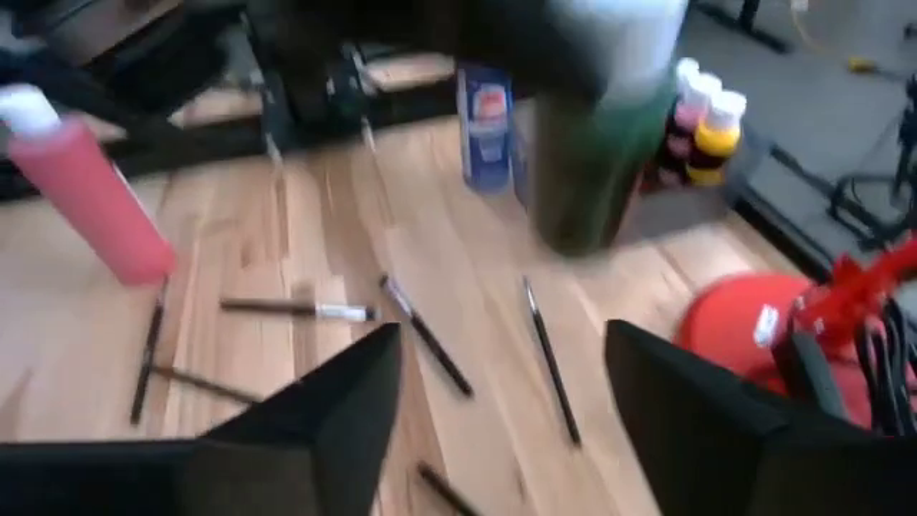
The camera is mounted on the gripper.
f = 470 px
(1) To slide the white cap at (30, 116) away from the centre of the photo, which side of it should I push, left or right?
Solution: Right
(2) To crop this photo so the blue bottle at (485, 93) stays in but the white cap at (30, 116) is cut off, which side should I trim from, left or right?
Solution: Left
